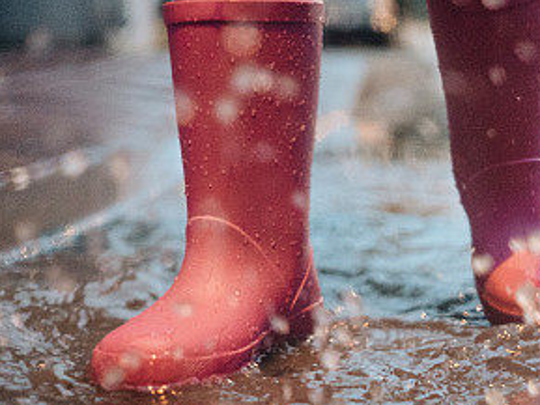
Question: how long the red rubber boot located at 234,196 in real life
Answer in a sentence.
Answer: My estimate is 24.2 centimeters.

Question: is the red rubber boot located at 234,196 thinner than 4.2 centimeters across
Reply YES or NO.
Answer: NO

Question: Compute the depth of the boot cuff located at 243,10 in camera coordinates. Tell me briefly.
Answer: About 115.9 centimeters from the camera.

